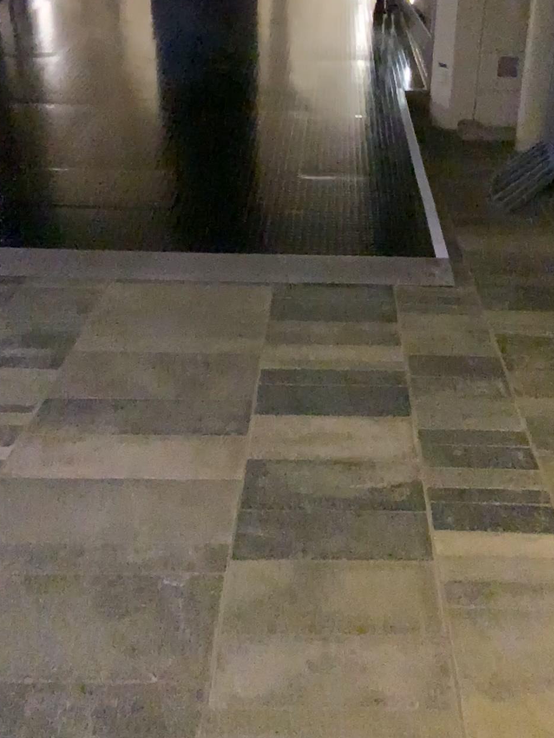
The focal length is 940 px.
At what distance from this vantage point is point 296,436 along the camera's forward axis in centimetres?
255

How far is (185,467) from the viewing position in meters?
2.42

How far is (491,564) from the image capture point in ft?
6.74

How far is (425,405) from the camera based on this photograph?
2680mm

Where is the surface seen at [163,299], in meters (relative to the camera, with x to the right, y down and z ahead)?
(-0.40, -0.25, 3.37)

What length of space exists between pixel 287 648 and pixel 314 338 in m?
1.39

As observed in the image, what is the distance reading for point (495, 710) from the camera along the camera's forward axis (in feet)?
5.56

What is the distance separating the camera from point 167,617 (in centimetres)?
193

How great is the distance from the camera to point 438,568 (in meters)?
2.04

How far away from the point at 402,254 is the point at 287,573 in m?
2.00

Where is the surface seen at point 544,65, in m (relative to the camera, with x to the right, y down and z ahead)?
(1.33, -1.52, 4.57)

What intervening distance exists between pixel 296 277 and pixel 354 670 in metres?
1.99

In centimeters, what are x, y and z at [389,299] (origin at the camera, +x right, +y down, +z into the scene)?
(41, -25, 337)

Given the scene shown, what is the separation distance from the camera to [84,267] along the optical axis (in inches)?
143

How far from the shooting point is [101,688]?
5.78ft
